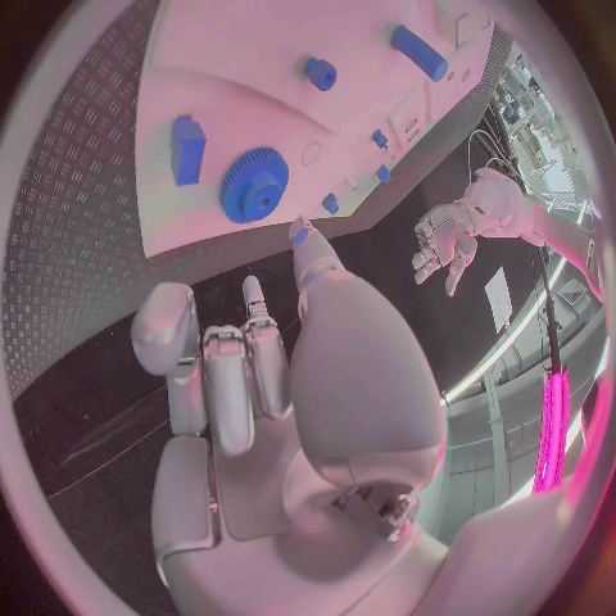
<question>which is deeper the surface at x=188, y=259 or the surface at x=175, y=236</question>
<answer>the surface at x=188, y=259</answer>
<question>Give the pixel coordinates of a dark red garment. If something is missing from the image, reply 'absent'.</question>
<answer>absent</answer>
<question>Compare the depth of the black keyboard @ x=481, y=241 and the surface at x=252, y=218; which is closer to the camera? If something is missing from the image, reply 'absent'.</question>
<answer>absent</answer>
